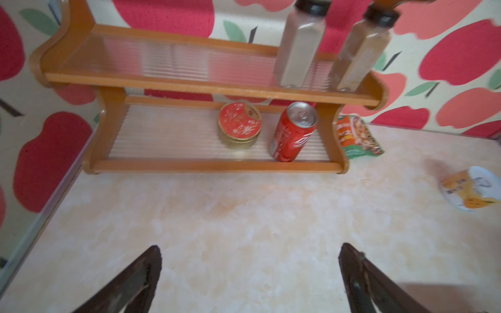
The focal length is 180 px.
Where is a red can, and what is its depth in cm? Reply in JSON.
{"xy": [296, 127], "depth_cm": 29.0}
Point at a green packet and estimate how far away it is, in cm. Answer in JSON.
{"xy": [359, 144], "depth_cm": 41.8}
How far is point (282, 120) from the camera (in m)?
0.307
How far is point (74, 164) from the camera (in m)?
0.363
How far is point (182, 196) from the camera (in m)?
0.312
